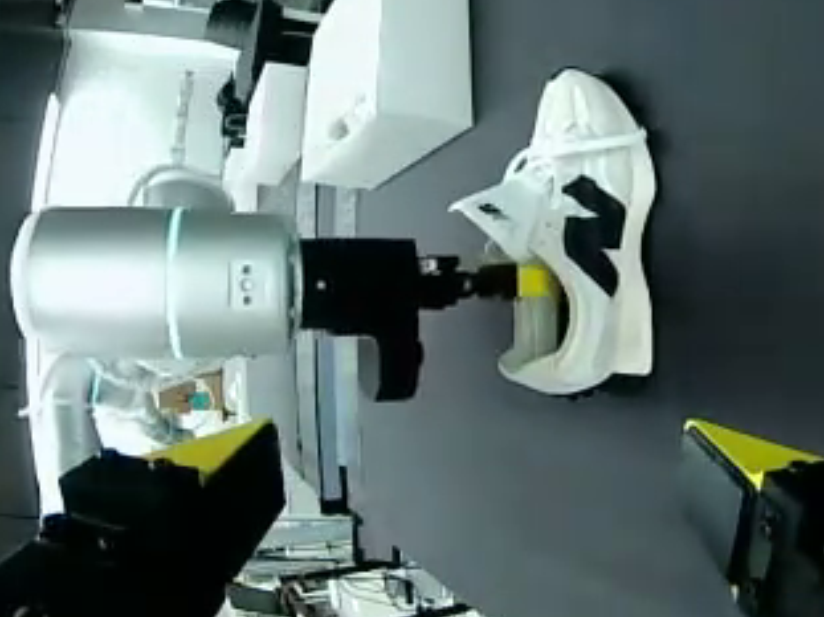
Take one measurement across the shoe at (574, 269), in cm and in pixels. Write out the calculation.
True size ≈ 23.7 cm
Edge pixels: (535, 123), (605, 381)
Size in the image = √((605 - 535)² + (381 - 123)²) = 267 px
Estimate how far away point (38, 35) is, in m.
3.652
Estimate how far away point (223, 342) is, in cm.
31.4
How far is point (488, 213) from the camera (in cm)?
42.1
